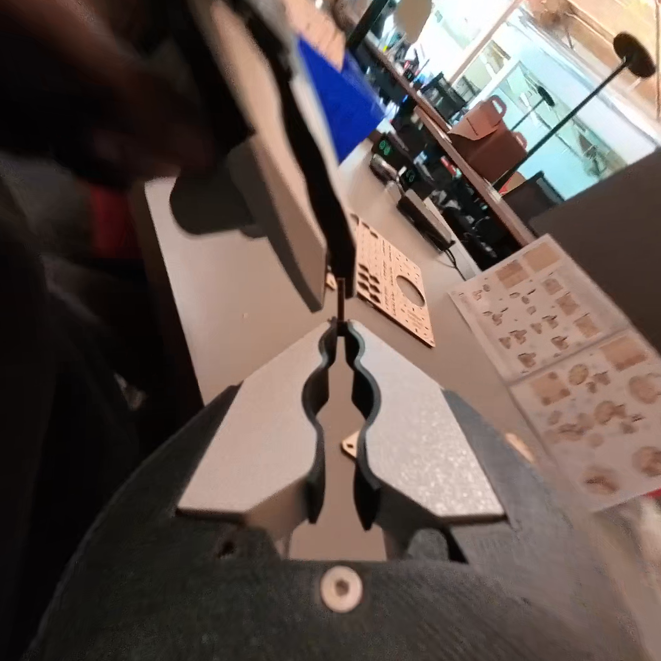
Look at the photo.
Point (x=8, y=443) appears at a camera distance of 106mm.
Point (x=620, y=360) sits 427mm from the camera.
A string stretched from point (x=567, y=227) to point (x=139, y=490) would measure 633mm.
